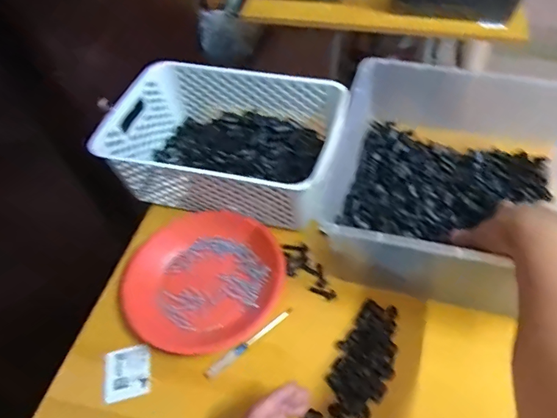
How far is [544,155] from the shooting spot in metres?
0.61

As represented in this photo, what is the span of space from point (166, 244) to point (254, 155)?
0.607 ft

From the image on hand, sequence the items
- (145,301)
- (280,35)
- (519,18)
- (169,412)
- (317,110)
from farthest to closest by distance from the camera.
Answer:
(280,35), (519,18), (317,110), (145,301), (169,412)

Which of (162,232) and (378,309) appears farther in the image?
(162,232)

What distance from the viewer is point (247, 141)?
2.267ft

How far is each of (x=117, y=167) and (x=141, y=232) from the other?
0.10m

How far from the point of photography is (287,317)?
0.54 m

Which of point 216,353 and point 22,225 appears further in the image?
point 22,225

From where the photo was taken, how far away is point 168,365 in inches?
20.59

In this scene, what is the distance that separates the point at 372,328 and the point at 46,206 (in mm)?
450

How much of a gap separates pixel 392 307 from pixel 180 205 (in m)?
0.33

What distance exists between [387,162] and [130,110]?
375 millimetres

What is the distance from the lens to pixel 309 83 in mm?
640

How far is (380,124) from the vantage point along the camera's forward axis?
66.2 centimetres

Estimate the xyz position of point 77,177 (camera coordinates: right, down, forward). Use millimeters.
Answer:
(-259, -41, 604)

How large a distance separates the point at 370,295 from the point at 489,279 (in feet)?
0.46

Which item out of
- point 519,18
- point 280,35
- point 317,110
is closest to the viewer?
point 317,110

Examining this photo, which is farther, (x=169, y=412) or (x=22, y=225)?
(x=22, y=225)

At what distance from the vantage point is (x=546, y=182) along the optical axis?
59.3 cm

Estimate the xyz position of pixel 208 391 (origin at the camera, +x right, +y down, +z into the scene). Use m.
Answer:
(-0.077, 0.203, 0.501)

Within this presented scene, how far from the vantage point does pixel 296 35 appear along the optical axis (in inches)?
67.50

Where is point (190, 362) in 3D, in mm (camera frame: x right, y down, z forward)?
(-100, 176, 520)

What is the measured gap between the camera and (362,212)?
1.757ft
